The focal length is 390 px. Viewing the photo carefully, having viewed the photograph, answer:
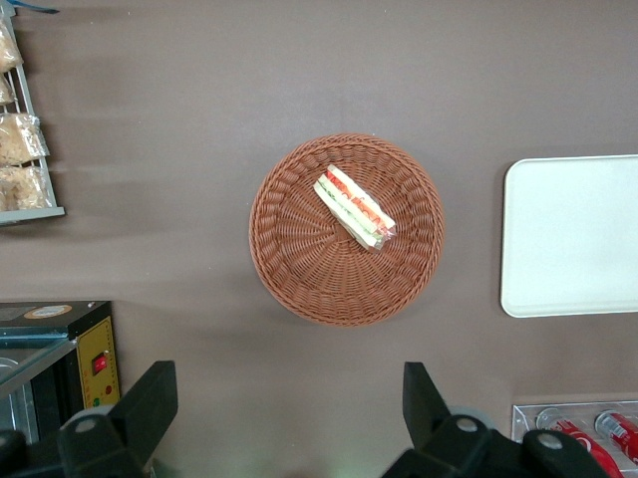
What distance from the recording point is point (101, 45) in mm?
580

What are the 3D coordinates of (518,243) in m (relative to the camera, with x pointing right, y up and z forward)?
(0.328, 0.001, 0.640)

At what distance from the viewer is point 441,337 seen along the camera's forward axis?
66.6 cm

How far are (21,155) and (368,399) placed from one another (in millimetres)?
665

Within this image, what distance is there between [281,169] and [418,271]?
26.2cm

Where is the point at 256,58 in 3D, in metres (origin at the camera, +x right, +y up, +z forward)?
(-0.099, 0.284, 0.588)

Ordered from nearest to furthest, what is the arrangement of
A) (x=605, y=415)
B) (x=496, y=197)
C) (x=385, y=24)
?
(x=385, y=24) < (x=496, y=197) < (x=605, y=415)

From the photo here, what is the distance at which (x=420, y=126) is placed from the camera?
0.609 metres

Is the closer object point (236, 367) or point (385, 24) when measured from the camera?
point (385, 24)

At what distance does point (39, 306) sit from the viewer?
1.995 feet

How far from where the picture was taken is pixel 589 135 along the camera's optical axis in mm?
616

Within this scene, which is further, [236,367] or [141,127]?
[236,367]

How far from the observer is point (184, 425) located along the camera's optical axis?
68.3 centimetres

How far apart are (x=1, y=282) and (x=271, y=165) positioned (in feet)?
1.596

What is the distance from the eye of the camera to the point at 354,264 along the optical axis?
629 millimetres

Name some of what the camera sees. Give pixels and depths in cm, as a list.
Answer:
- sandwich [354,207]: 53.4 cm
- tray [573,233]: 64.0 cm
- basket [299,268]: 62.9 cm

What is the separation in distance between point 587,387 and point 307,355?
50.5 centimetres

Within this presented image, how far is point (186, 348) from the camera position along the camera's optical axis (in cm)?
66.0
